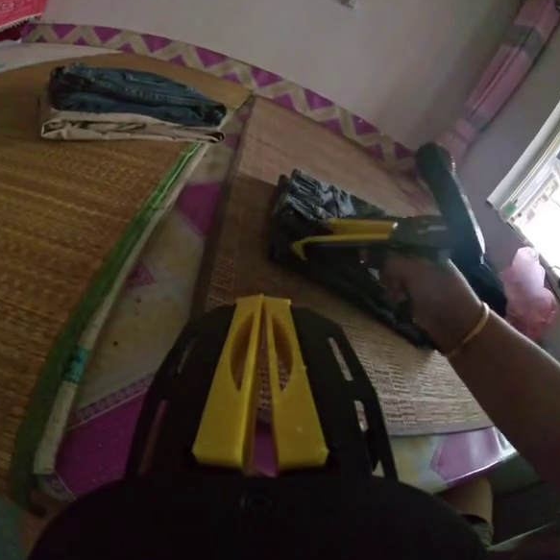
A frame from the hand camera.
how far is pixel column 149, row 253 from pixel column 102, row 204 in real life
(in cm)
11.0 centimetres

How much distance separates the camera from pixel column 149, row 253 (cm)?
36.0 centimetres

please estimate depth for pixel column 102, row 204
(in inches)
13.6 inches

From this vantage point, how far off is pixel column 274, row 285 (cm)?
40.7 centimetres

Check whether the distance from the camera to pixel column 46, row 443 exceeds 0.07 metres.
yep

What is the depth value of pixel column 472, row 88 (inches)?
69.6 inches

